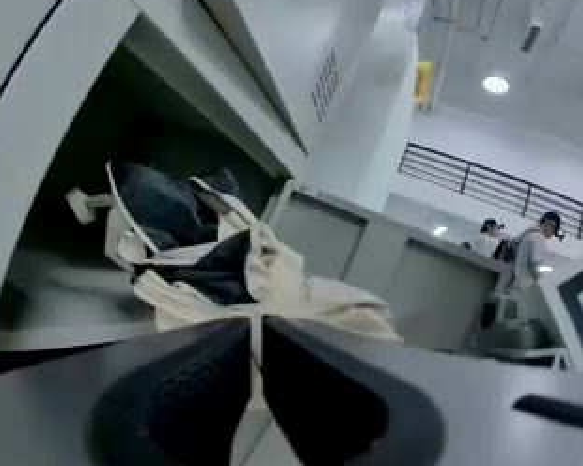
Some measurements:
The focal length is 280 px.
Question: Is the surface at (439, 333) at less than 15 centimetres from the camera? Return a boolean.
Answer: false

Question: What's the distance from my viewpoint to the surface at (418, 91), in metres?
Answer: Roughly 0.583 metres from the viewpoint.

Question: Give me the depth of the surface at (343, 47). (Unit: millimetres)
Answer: Depth: 268 millimetres.

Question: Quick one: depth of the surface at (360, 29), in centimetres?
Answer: Somewhere near 29.5 centimetres.

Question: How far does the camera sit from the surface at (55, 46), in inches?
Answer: Estimated at 2.5 inches.

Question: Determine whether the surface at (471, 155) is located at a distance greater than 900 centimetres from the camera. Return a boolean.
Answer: false

